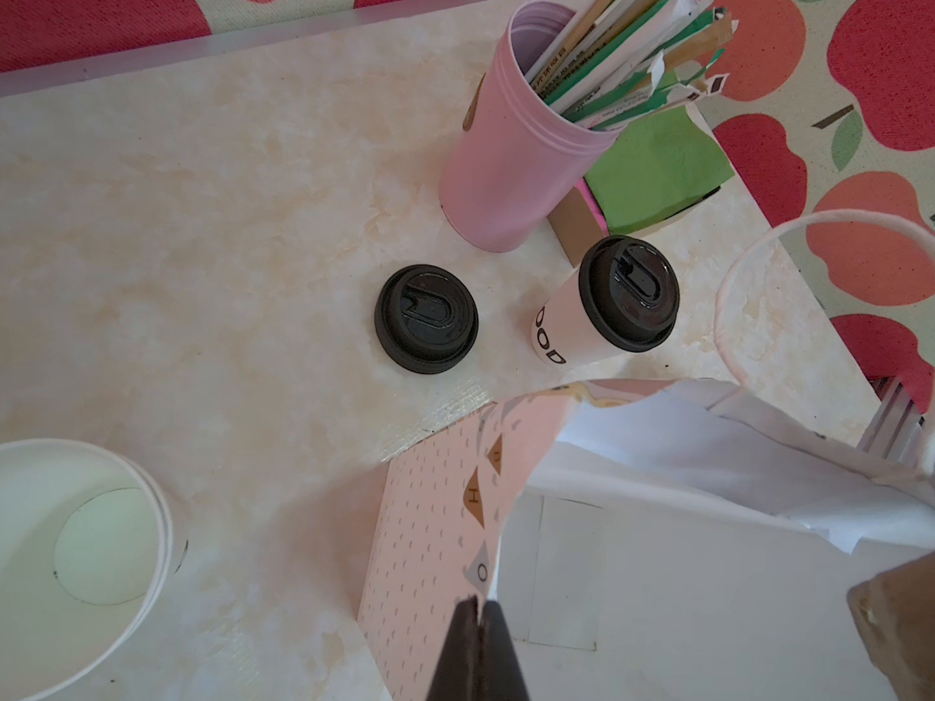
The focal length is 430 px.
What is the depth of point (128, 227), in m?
0.315
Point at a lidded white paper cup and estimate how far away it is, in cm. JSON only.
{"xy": [604, 309], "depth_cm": 32.3}
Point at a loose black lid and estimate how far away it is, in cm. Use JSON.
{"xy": [427, 318], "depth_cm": 35.9}
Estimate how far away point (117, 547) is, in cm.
25.5
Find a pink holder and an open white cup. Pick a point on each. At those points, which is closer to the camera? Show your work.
Pink holder: at (511, 155), depth: about 32.2 cm
Open white cup: at (14, 571), depth: about 21.0 cm
Comparison: 21.0 < 32.2
Answer: open white cup
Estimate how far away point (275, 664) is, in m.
0.287
